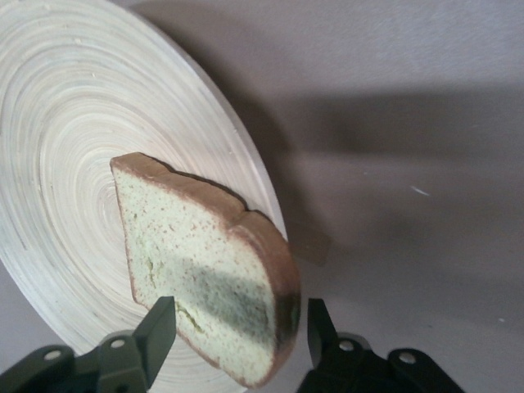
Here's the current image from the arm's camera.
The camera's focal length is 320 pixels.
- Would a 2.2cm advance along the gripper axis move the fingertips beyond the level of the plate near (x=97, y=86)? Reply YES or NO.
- NO
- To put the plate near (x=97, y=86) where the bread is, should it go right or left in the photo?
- right
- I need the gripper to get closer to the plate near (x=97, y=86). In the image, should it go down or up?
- up
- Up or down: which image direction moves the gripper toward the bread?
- up
